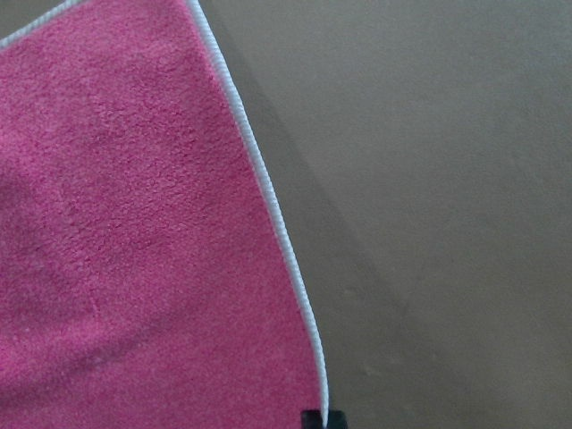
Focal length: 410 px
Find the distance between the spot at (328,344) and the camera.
18.8 centimetres.
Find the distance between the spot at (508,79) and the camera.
17.9 centimetres.
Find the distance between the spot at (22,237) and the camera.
21.4 centimetres.
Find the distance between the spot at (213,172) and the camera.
19.8 centimetres.
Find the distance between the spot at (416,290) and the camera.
18.3 centimetres.
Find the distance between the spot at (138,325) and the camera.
20.1 centimetres.
